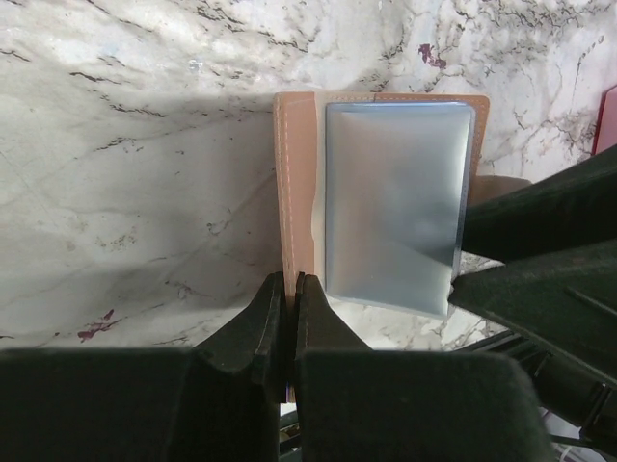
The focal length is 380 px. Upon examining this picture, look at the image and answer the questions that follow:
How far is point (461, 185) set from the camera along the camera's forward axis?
158 millimetres

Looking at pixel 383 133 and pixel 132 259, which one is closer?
pixel 132 259

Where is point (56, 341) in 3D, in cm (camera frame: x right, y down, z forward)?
(-9.1, 3.8, 13.3)

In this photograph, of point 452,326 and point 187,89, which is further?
point 452,326

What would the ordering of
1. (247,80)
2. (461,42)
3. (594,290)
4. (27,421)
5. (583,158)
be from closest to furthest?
(27,421) < (594,290) < (247,80) < (461,42) < (583,158)

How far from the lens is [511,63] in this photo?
24.7 cm

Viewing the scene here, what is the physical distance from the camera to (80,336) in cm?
13.7

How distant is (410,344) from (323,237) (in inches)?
5.43

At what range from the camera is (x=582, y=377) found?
1.344 feet

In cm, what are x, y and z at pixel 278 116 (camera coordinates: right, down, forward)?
(-1.0, -3.6, 11.4)

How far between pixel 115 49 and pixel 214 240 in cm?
7.6

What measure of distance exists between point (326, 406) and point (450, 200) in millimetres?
146

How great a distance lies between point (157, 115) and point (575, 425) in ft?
1.646

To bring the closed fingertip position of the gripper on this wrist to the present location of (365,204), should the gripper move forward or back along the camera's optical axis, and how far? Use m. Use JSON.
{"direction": "forward", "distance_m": 0.026}

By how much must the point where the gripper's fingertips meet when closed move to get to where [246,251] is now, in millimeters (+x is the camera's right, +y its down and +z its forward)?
(-22, -12, 20)

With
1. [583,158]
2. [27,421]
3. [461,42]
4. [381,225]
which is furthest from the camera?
[583,158]

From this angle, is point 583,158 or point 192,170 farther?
point 583,158

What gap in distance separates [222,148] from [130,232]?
47 millimetres

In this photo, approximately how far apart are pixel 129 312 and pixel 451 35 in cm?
21.2

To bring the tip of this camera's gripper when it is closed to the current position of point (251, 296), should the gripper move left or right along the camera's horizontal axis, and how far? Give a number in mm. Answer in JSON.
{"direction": "left", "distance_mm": 22}

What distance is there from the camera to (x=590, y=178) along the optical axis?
0.142 m

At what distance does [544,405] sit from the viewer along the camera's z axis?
428 mm

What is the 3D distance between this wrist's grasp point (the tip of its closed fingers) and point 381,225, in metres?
0.053

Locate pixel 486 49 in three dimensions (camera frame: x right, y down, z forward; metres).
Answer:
(0.106, -0.113, 0.227)

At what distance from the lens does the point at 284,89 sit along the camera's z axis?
0.156 m

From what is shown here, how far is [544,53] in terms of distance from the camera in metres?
0.267

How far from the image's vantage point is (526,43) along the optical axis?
0.251 metres
